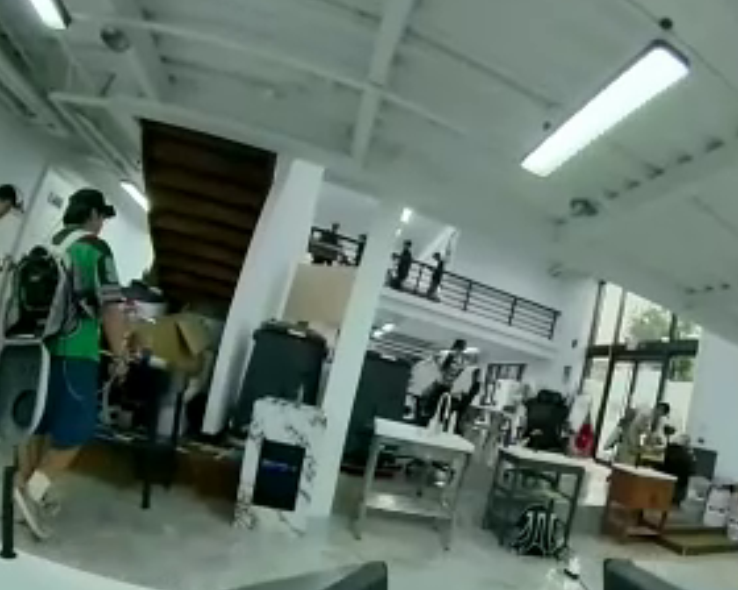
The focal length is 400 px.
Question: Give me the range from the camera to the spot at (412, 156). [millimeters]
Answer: around 3327mm

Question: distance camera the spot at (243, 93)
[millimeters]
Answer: around 3199mm

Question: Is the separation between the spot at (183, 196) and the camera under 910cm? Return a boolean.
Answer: true

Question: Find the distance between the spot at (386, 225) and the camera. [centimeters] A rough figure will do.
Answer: around 324cm

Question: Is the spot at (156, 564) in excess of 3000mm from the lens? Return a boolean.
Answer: false

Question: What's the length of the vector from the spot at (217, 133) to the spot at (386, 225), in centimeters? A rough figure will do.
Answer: around 161cm

